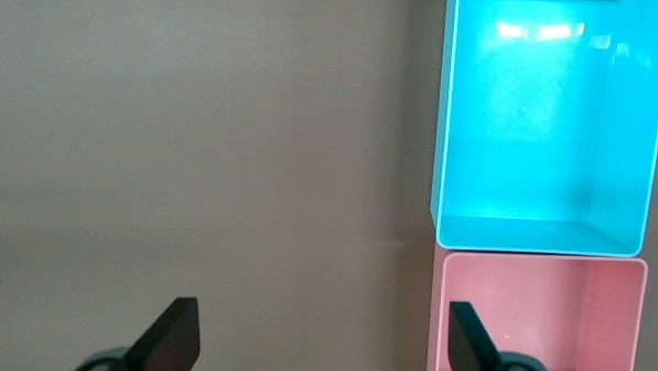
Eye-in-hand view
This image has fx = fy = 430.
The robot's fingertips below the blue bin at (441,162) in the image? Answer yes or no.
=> Yes
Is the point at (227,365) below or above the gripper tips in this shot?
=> Below
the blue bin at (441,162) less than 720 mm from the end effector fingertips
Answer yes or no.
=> Yes
